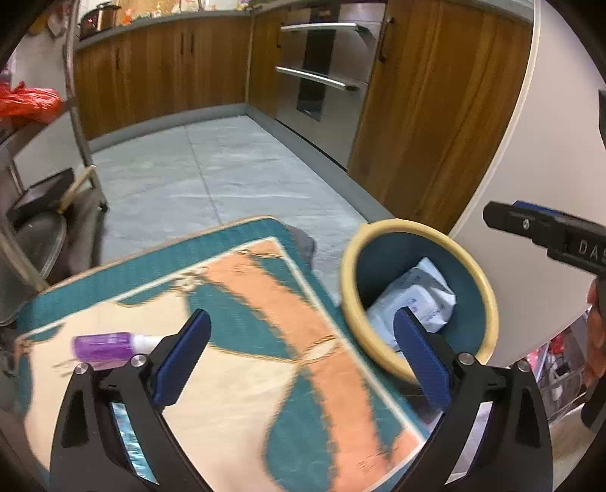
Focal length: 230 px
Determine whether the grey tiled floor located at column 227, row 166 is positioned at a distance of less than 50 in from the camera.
yes
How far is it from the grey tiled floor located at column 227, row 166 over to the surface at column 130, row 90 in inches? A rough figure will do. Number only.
36
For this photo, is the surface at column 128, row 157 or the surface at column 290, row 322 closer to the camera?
surface at column 290, row 322
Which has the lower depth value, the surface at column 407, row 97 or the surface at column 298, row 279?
surface at column 298, row 279
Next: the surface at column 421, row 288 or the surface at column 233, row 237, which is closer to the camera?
surface at column 233, row 237
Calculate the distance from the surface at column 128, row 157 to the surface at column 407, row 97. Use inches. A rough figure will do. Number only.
51
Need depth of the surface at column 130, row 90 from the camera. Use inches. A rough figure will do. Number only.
34
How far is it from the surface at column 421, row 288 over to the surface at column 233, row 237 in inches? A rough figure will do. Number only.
13
